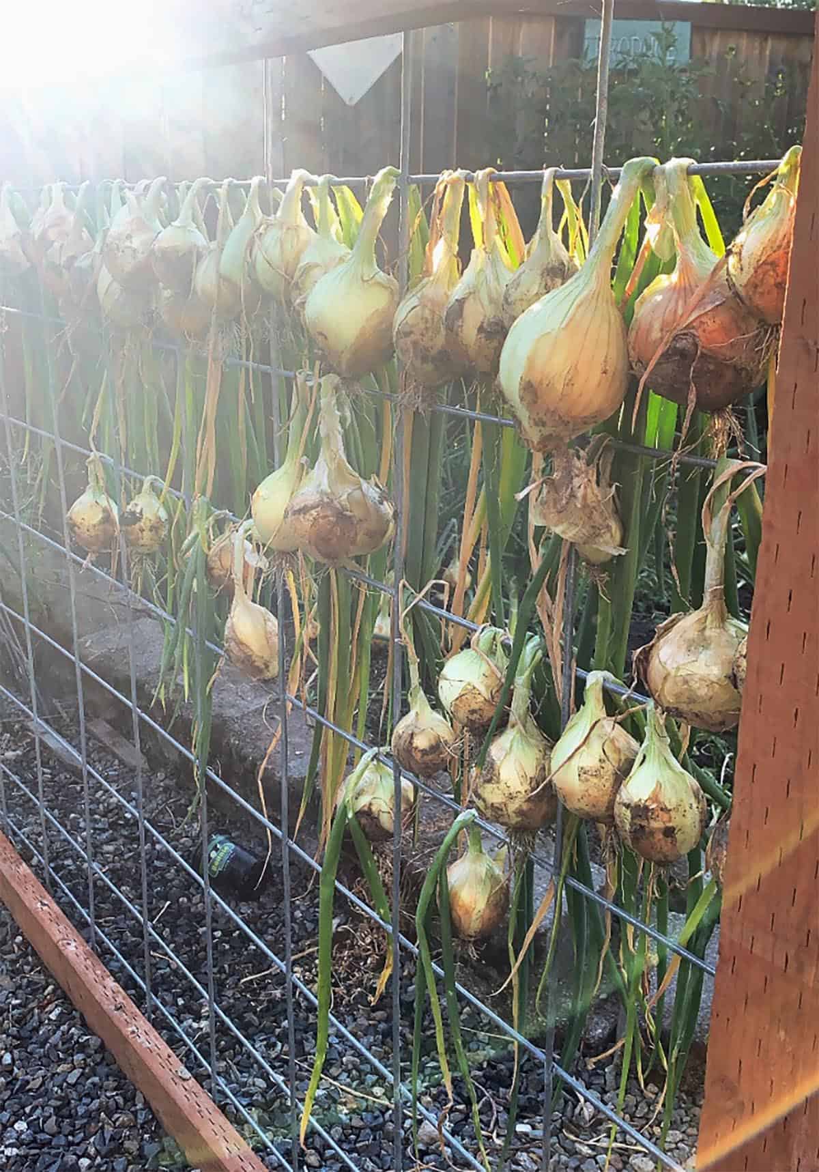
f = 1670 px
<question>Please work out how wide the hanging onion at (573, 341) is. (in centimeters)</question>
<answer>~7.4 centimeters.</answer>
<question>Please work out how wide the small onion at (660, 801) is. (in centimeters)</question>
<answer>~6.0 centimeters.</answer>
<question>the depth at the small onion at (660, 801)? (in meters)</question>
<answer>~1.096 meters.</answer>
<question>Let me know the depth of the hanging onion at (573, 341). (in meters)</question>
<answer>~1.050 meters.</answer>
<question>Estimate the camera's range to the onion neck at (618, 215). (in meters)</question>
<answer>~1.058 meters.</answer>
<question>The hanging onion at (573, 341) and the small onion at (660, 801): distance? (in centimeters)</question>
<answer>~30.5 centimeters.</answer>
